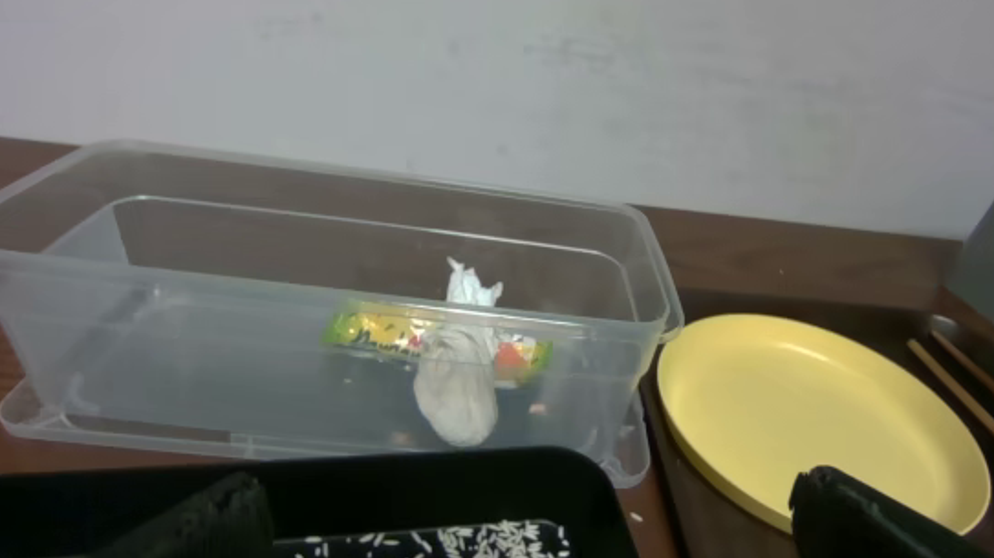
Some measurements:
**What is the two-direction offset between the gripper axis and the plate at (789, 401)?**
right: 16.7 cm, down: 15.6 cm

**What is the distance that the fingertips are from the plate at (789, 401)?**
32.9 cm

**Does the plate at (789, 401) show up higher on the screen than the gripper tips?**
yes

